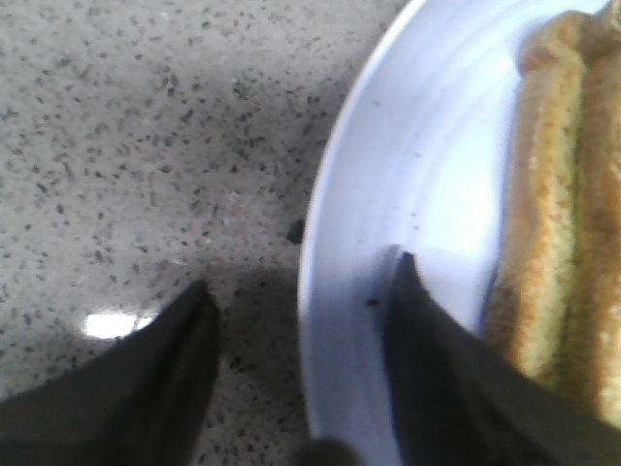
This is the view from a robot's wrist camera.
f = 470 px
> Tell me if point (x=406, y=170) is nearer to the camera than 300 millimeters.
yes
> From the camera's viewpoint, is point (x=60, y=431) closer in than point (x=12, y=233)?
yes
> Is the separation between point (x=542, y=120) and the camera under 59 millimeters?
no
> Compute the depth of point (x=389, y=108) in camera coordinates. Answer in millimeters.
118 millimeters
